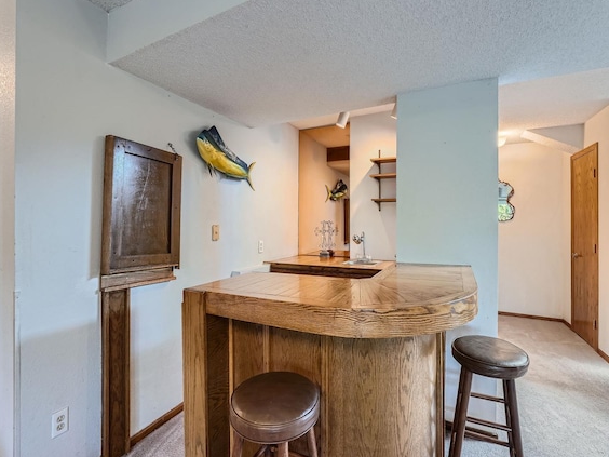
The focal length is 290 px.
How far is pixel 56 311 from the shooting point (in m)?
1.53

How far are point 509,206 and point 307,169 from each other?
2953 mm

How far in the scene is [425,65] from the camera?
1.62m

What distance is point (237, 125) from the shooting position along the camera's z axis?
8.88ft

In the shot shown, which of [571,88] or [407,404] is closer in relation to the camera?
[407,404]

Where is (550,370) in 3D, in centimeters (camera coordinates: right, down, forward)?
(228, 130, 267)

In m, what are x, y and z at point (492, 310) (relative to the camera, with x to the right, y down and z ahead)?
(1.19, 0.51, 1.82)

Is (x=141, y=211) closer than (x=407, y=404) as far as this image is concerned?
No

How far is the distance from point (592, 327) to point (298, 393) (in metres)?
3.76

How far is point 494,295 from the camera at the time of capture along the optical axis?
5.96 ft

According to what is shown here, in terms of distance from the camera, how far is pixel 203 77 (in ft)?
5.98

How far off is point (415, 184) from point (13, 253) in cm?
221

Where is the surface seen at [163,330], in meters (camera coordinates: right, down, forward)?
(-0.97, 0.70, 2.10)

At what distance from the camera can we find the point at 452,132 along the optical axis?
1.88 m

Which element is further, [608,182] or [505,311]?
[505,311]

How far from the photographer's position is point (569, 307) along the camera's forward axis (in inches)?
146

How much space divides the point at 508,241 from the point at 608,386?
211 centimetres

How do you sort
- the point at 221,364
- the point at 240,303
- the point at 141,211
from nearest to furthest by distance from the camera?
1. the point at 240,303
2. the point at 221,364
3. the point at 141,211

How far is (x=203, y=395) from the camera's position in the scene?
1.30 metres

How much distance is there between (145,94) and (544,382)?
381 centimetres

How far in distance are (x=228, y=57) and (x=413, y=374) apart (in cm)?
179

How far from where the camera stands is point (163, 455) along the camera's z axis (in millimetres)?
1801

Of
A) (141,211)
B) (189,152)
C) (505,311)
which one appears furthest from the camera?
(505,311)
